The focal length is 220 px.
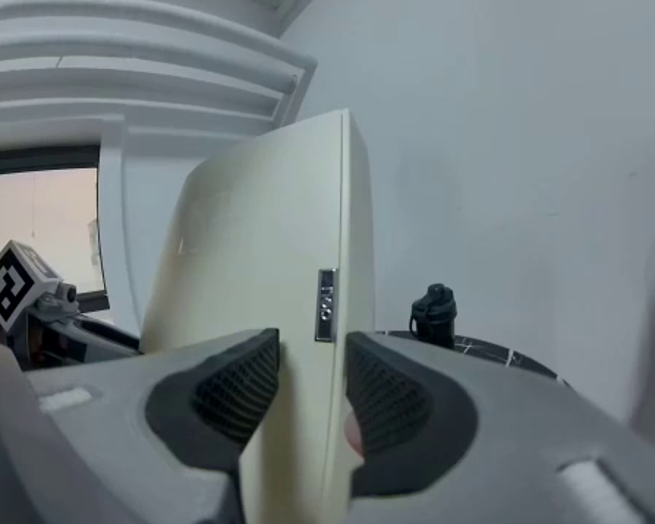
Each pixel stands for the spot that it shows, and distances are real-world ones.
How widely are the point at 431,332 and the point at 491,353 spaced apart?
0.814 feet

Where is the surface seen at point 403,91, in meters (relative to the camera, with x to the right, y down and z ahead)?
(0.329, -0.677, 0.719)

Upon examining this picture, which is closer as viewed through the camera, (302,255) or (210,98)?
(302,255)

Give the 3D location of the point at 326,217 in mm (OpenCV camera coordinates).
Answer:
(-1, -26, 128)

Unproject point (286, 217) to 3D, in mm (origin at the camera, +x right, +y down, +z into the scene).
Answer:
(-26, -28, 135)

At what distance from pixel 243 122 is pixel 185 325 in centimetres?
160.4

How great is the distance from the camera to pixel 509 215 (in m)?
0.599

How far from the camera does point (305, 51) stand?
3.358 feet

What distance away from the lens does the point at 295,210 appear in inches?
5.30

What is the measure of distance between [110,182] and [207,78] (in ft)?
2.780

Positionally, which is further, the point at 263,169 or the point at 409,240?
the point at 409,240

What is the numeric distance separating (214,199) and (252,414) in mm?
159

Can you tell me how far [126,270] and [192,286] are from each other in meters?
1.085

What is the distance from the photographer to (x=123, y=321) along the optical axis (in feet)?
2.675

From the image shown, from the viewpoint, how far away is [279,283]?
0.128 meters

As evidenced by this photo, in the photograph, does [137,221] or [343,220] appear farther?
[137,221]

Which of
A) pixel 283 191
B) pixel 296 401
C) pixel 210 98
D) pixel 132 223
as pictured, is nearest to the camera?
pixel 296 401

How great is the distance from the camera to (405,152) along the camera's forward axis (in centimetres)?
79.7

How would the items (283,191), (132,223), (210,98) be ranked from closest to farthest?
(283,191) → (132,223) → (210,98)

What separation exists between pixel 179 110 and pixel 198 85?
20.0cm

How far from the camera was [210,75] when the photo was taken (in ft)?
3.080

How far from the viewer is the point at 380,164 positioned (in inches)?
34.97

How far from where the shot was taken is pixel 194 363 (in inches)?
2.68
